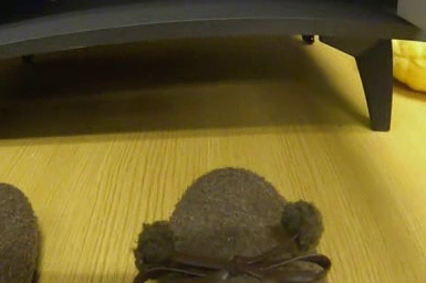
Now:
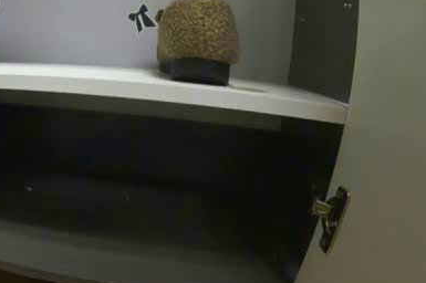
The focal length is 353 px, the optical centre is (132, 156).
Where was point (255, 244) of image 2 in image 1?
out of view
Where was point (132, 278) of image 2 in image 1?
[206, 17]
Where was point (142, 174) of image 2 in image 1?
out of view
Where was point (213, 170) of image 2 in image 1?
out of view
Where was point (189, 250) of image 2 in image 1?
out of view
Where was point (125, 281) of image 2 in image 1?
[200, 20]
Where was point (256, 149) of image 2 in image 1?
out of view
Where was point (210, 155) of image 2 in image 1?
out of view
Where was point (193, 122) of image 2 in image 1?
out of view
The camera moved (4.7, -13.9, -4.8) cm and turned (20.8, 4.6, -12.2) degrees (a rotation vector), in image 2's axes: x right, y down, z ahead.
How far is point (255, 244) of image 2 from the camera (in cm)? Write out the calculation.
Same point in image 1: out of view, so can't triangulate
Depth by eye ≈ 37.2 cm
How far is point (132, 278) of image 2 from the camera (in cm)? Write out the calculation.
Same point in image 1: (206, 17)
Lens distortion: too large to triangulate
Depth by eye ≈ 30.8 cm
